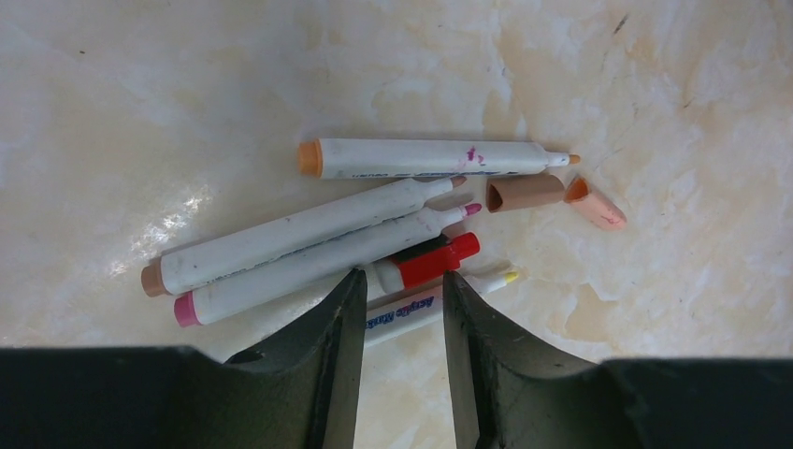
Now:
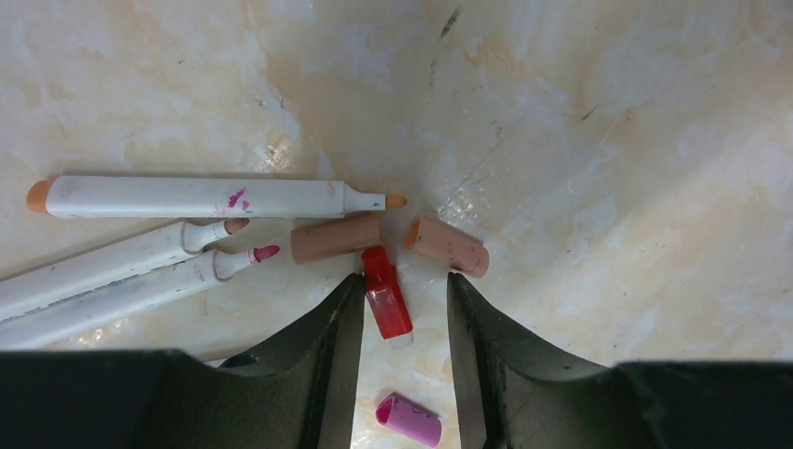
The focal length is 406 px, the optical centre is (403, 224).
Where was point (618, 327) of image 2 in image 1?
[684, 283]
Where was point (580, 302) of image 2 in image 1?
[664, 260]
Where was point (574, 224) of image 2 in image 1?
[669, 192]
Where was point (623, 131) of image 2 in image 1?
[705, 119]
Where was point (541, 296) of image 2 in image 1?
[641, 253]
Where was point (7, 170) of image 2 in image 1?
[266, 108]
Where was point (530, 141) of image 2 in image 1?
[653, 121]
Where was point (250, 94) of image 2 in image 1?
[483, 60]
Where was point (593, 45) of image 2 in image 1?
[696, 53]
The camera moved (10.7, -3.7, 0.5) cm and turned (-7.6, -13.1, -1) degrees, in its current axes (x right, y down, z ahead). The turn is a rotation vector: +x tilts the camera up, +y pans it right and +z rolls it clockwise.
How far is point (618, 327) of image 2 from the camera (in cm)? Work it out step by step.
Match in image 1: (684, 283)
Lens distortion: small
Corrected for the turn = (684, 283) rotated by (7.6, 13.1, 1) degrees = (844, 242)
Shift in x = 844 − 618 = 226 px
Pixels from centre = 844 − 403 = 441 px
Depth = (focal length × move right − pixels from centre × move ahead) ÷ shift = (406 × 10.7 − 441 × 0.5) ÷ 226 = (4344.2 − 220.5) ÷ 226 = 4123.7 ÷ 226 = 18.2 cm
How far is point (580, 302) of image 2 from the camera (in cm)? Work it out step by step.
Match in image 1: (664, 260)
Lens distortion: small
Corrected for the turn = (664, 260) rotated by (7.6, 13.1, 1) degrees = (819, 214)
Shift in x = 819 − 580 = 239 px
Pixels from centre = 819 − 403 = 416 px
Depth = (focal length × move right − pixels from centre × move ahead) ÷ shift = (406 × 10.7 − 416 × 0.5) ÷ 239 = (4344.2 − 208) ÷ 239 = 4136.2 ÷ 239 = 17.3 cm
